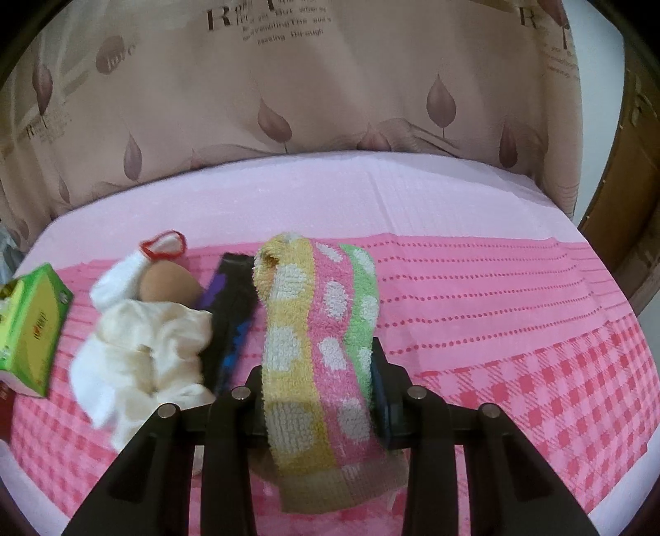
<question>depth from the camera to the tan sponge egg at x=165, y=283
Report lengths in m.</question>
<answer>0.149 metres</answer>
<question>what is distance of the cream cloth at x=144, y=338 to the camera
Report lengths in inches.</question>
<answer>4.3 inches</answer>
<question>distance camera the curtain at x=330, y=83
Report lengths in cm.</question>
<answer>27.1 centimetres</answer>
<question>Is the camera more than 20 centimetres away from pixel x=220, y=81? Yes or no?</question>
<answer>Yes</answer>
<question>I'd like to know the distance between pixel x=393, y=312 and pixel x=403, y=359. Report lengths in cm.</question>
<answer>3.7 centimetres</answer>
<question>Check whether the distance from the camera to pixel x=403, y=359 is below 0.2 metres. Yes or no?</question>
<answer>Yes</answer>
